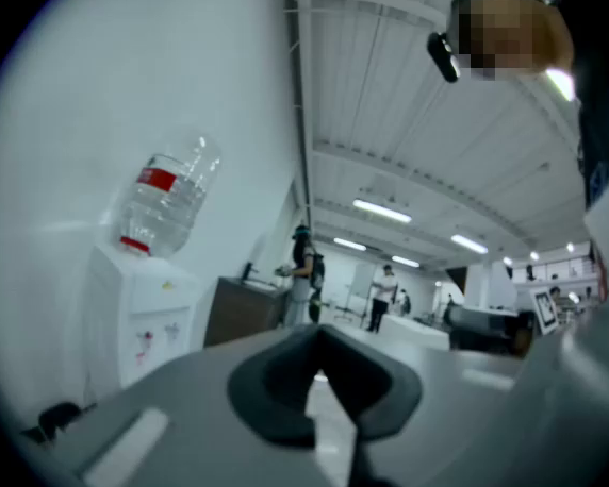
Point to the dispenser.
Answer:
(136, 307)

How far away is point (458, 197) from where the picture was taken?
1733 mm

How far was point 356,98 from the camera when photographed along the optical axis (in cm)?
122.7

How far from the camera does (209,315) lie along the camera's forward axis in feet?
3.656

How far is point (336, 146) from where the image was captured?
1919 mm

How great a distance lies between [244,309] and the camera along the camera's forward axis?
115.5 centimetres

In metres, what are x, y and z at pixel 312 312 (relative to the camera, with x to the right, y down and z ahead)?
(0.082, 0.771, 1.713)

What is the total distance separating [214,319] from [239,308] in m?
0.239

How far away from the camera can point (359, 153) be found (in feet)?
6.232

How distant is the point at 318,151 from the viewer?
6.272 feet

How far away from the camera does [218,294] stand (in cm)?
117.3

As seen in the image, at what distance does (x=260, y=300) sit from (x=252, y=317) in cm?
14.8

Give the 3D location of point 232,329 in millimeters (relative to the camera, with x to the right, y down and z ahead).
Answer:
(-572, 668, 1130)
